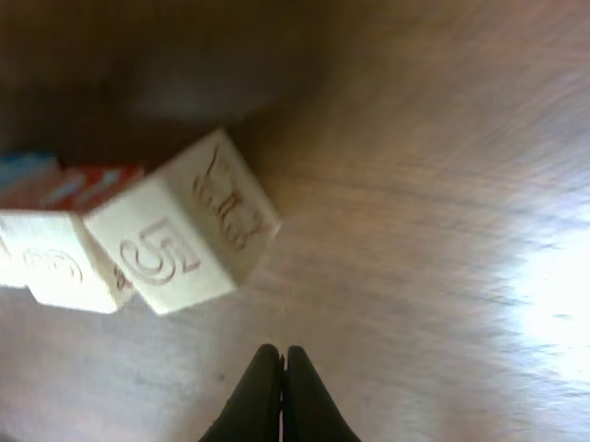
Input: Please compare the spot at pixel x=138, y=399 and the spot at pixel x=494, y=206 and say which is nearer to the camera.
Output: the spot at pixel x=494, y=206
Input: distance from the spot at pixel x=138, y=399 to the spot at pixel x=494, y=206?
Output: 17.6 cm
Input: How far is the spot at pixel x=59, y=82 from me, looking through this camera?
Output: 11.1 cm
Input: Camera-to-spot at pixel x=79, y=219 range?
Output: 9.3 cm
Input: How far does the camera sit from the spot at pixel x=569, y=368?
Output: 11.1 cm
Input: How far back from the lens is the spot at pixel x=39, y=144?
Output: 12.4 cm
Input: For this image, is the spot at pixel x=264, y=419 less than 10 cm away from the camera?
Output: yes
